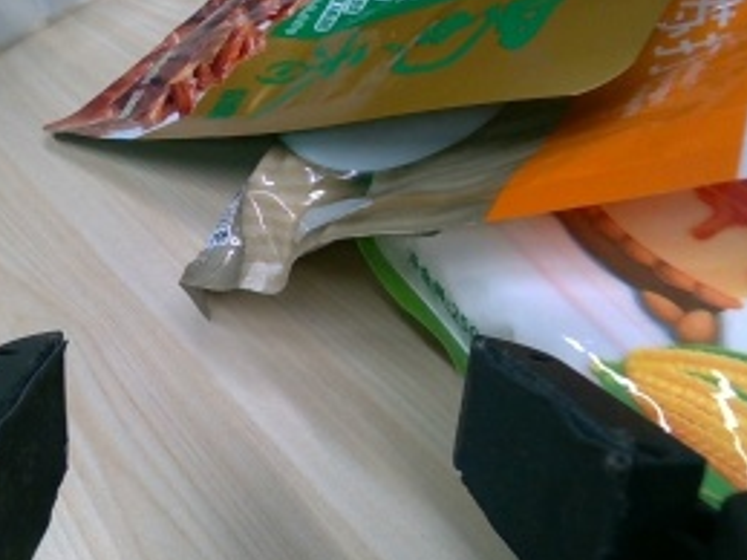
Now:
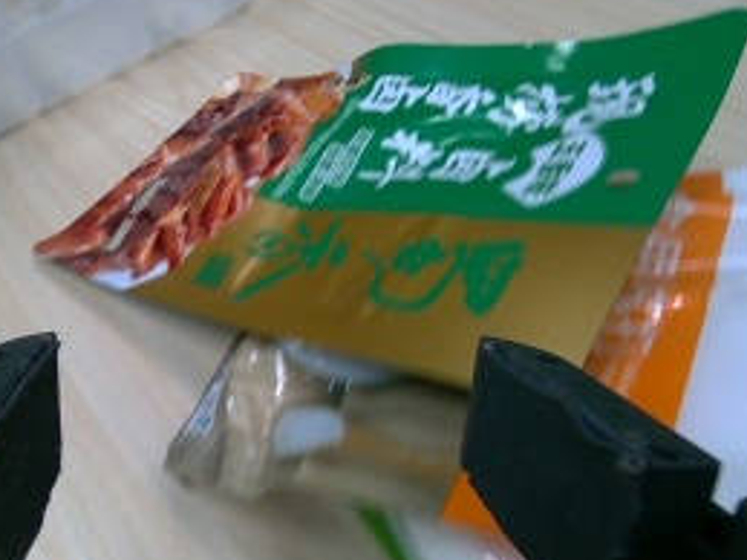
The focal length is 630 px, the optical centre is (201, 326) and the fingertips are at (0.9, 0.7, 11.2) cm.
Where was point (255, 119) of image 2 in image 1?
out of view
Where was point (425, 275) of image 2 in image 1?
[453, 39]
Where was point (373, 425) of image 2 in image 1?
[404, 191]
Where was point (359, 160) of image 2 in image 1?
out of view
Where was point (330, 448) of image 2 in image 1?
[357, 212]
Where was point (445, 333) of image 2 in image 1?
[480, 71]
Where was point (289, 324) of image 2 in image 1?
[312, 118]
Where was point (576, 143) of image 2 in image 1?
out of view
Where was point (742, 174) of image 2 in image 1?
out of view
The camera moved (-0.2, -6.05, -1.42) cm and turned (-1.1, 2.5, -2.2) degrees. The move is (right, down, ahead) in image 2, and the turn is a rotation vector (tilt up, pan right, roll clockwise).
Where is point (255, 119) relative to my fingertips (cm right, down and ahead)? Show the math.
In image 1: out of view, so can't triangulate
Depth ≈ 28.8 cm
Right of the camera = (x - centre x) · depth / focal length = (255 - 201) · 28.8 / 630 = 2.5 cm
Down from the camera = (y - centre y) · depth / focal length = (119 - 326) · 28.8 / 630 = -9.5 cm
Offset = (right, down, depth) - fingertips = (2.5, -9.5, 28.8) - (0.9, 0.7, 11.2) = (1.6, -10.2, 17.6) cm
Between the fingers? no
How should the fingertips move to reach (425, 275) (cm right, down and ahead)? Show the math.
In image 1: (453, 39)
Lens distortion: small
With the camera's turn undone = (453, 39) rotated by (1.1, -2.5, 2.2) degrees = (435, 39)
Disparity in y = 39 - 275 = -236 px
Pixels from centre = 39 - 326 = -287 px
Depth = (focal length · move down - pixels from centre · move ahead) / disparity = (630 · (-6.05) - (-287) · (-1.42)) / (-236) = (-3811.5 - 407.54) / (-236) = -4219.04 / (-236) = 17.9 cm
Right of the camera = (x - centre x) · depth / focal length = (425 - 201) · 17.9 / 630 = 6.4 cm
Down from the camera = (y - centre y) · depth / focal length = (275 - 326) · 17.9 / 630 = -1.4 cm
Offset = (right, down, depth) - fingertips = (6.4, -1.4, 17.9) - (0.9, 0.7, 11.2) = (5.5, -2.1, 6.7) cm
Between the fingers? no
